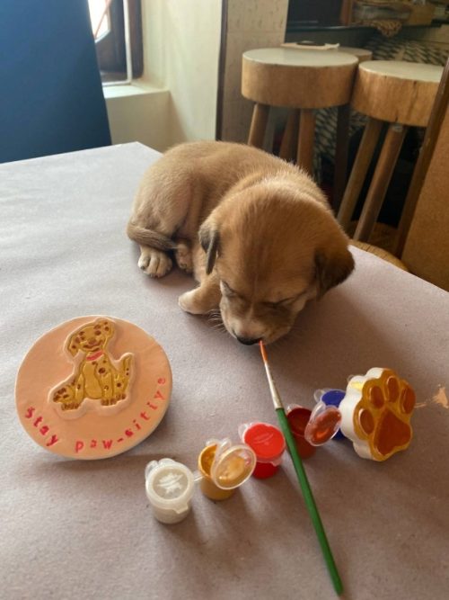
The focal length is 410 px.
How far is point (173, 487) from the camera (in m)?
0.215
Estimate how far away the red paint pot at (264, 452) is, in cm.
23.8
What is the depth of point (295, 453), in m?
0.218
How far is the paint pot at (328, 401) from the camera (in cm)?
26.8
